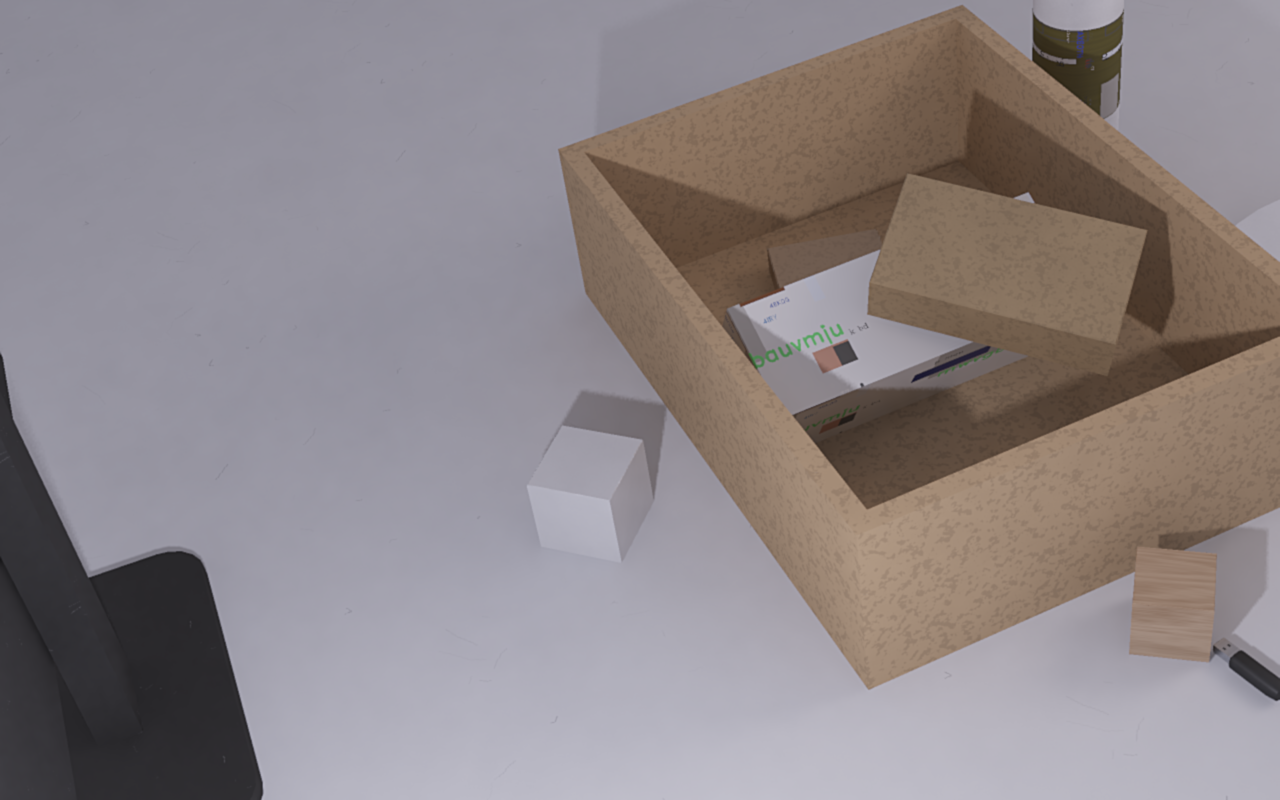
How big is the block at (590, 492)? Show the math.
Physical size ≈ 7.2 cm
Endpoints: (578, 553), (602, 433)
Apparent size = sqrt((602 - 578)^2 + (553 - 433)^2) = 122 px
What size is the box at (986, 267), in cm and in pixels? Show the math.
Physical size ≈ 14.1 cm
Endpoints: (883, 241), (1127, 303)
Apparent size = sqrt((1127 - 883)^2 + (303 - 241)^2) = 252 px
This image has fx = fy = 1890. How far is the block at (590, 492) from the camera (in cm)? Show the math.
Distance from the camera = focal length * physical size / apparent size = 1890 * 7.2 / 122 = 111.5 cm
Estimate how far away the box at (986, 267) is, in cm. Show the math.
Distance from the camera = focal length * physical size / apparent size = 1890 * 14.1 / 252 = 105.8 cm
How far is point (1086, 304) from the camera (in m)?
1.06
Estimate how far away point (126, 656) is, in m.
1.09
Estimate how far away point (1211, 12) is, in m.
1.46
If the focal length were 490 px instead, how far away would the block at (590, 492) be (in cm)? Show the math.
Distance from the camera = focal length * physical size / apparent size = 490 * 7.2 / 122 = 28.9 cm
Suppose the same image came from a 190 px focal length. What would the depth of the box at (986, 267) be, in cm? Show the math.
Distance from the camera = focal length * physical size / apparent size = 190 * 14.1 / 252 = 10.6 cm
